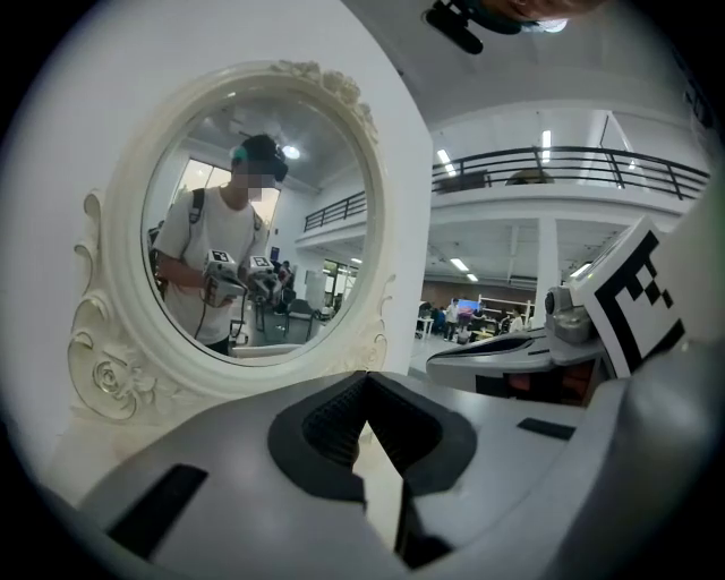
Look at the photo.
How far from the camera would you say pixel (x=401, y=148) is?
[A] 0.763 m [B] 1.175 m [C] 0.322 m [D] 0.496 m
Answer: [D] 0.496 m
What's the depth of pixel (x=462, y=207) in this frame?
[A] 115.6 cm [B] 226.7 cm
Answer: [B] 226.7 cm
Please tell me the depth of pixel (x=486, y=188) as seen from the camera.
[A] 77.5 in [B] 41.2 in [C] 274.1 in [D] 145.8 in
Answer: [A] 77.5 in
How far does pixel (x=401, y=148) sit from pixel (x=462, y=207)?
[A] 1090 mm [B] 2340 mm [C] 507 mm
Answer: [B] 2340 mm
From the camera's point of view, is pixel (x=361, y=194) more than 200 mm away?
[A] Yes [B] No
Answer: [A] Yes
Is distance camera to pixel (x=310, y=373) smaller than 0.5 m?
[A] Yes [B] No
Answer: [A] Yes
